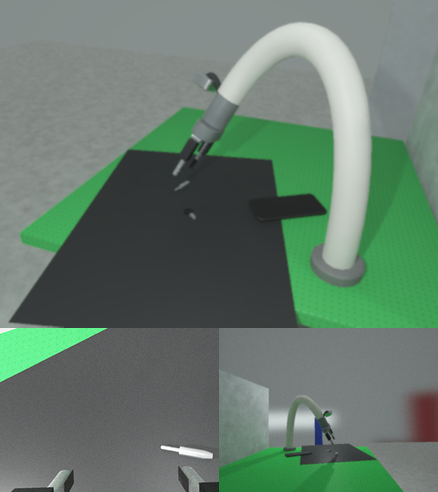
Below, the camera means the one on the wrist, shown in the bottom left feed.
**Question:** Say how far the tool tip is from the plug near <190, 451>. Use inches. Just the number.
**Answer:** 3.1

